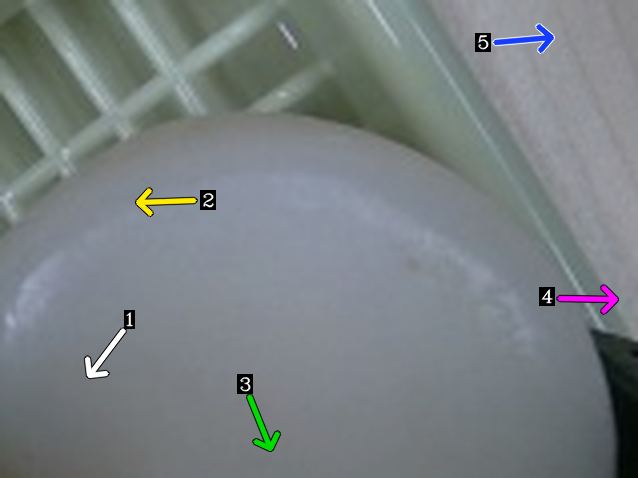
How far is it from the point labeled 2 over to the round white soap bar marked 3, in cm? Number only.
2.2
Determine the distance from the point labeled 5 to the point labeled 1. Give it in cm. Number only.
9.1
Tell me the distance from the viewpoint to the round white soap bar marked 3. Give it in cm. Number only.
6.9
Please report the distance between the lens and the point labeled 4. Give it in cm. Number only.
13.9
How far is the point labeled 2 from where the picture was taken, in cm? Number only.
6.6
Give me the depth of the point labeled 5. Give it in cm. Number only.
13.2
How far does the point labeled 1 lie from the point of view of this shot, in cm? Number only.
6.6
